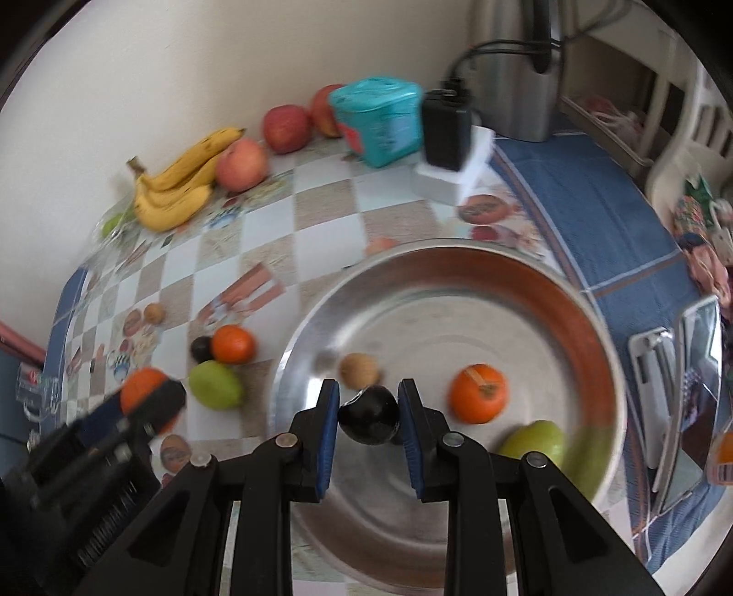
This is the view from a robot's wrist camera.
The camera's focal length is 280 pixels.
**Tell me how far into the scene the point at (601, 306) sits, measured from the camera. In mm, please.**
169 millimeters.

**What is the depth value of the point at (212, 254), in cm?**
Somewhere near 28.4 centimeters.

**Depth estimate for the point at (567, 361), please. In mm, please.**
About 156 millimeters from the camera.

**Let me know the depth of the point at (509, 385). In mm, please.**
Its depth is about 168 millimeters.

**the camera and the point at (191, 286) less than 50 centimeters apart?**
Yes.

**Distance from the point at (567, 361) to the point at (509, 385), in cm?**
4.8 centimeters or so.

